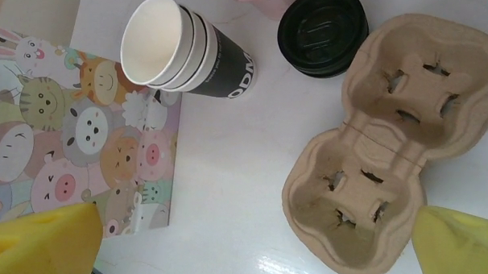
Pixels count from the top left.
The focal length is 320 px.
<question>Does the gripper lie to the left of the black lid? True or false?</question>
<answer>True</answer>
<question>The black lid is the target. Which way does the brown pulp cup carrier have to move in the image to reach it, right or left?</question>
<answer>left</answer>
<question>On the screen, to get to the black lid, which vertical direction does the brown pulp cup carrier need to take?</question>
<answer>up</answer>
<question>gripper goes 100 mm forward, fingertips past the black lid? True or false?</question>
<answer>False</answer>
